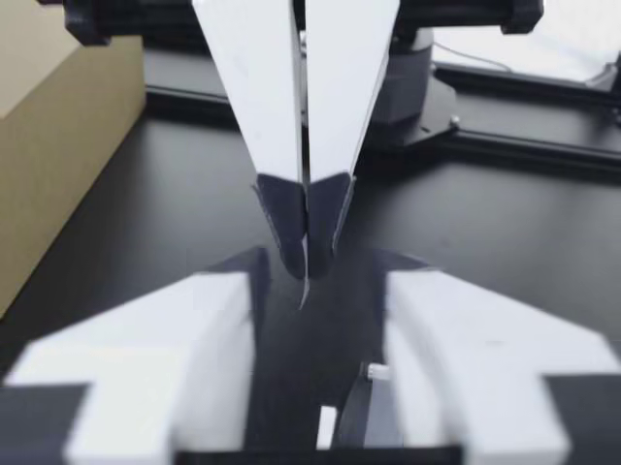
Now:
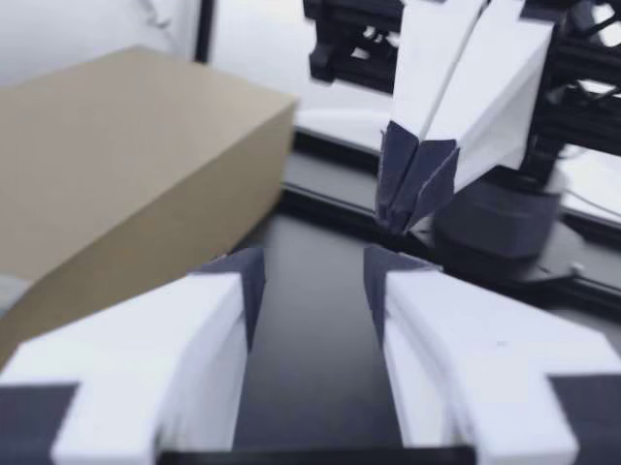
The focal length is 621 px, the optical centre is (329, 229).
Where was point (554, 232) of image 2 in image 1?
[430, 89]
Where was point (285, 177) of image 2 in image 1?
[147, 79]
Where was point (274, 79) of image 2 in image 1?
out of view
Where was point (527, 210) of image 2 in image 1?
[398, 72]
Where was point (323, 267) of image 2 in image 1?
[207, 167]
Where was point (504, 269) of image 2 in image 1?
[386, 135]
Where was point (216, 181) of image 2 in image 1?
[68, 98]
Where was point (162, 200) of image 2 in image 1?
[9, 129]
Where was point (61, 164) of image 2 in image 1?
out of view
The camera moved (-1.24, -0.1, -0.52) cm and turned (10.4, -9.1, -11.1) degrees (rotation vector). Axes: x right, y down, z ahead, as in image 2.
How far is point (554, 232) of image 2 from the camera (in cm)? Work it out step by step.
In image 1: (430, 89)
Lens distortion: small
Corrected for the turn = (430, 89) rotated by (-10.4, 9.1, 11.1) degrees = (546, 232)
Disparity in x = 546 - 554 = -8 px, too small to triangulate
Estimated depth ~ 66.9 cm
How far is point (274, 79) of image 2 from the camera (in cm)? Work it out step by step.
In image 1: out of view, so can't triangulate
Estimated depth ~ 85.4 cm
